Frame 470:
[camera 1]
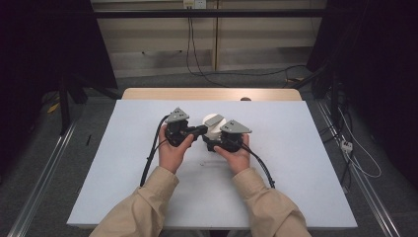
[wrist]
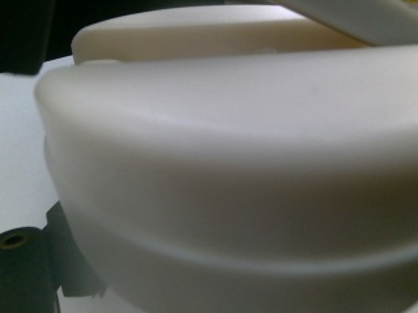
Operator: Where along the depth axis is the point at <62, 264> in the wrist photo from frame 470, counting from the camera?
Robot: 6.8 centimeters.
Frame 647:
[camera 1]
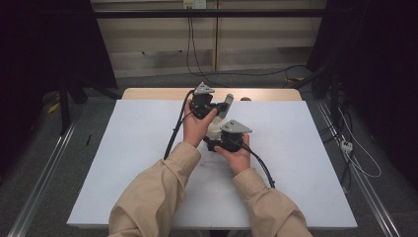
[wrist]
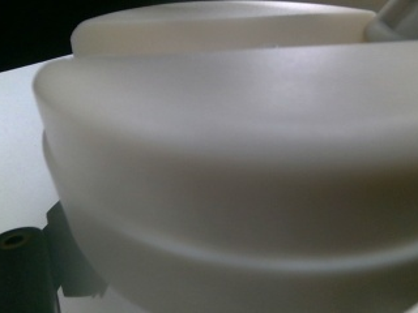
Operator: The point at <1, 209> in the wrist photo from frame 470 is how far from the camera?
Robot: 17.3 centimeters.
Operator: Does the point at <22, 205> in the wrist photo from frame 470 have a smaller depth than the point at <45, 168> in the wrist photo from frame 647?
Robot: Yes.
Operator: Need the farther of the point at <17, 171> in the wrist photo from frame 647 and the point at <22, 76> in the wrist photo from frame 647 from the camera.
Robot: The point at <22, 76> in the wrist photo from frame 647.
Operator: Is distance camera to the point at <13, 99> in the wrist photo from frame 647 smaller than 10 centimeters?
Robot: No.
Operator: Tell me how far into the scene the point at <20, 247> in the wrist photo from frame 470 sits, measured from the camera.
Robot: 6.2 centimeters.
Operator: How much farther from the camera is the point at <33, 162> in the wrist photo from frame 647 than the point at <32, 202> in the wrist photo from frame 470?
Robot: 3.4 centimeters.
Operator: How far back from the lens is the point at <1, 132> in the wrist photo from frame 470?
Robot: 24.8 centimeters.
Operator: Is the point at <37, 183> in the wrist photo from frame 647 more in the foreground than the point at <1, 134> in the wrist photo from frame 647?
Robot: Yes.
